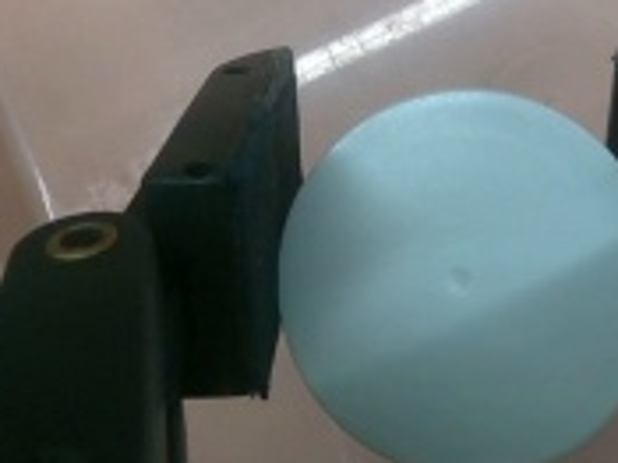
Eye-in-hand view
- The point at (54, 107) nearer to the lens than the point at (616, 227)?
- no
- Estimate how far from the lens the point at (312, 316) is. In centimeters, please. Answer in a sentence.
- From the viewpoint of this photo, the point at (312, 316) is 9.2cm away.
- Looking at this photo, what's the depth of the point at (90, 178)? In centimeters, please. Answer in a sentence.
- The z-distance from the camera to the point at (90, 178) is 15.5cm.
